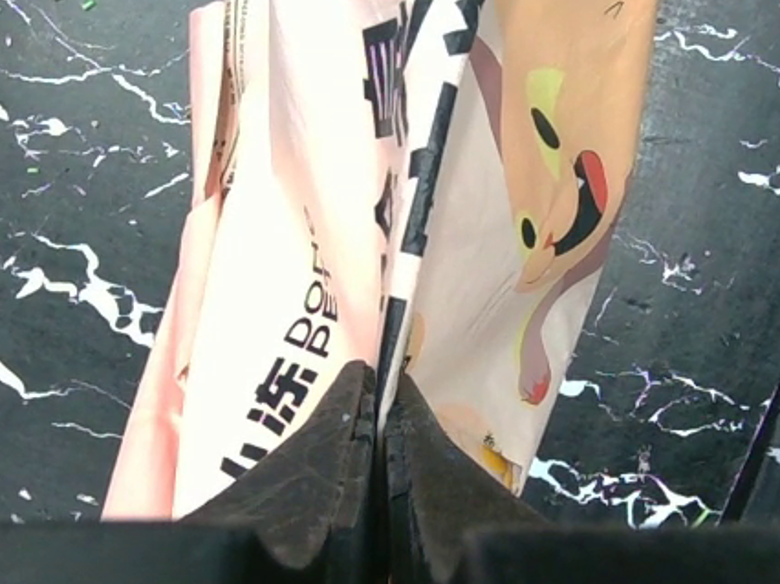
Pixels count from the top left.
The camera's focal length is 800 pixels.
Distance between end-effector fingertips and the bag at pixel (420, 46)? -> 6.2 cm
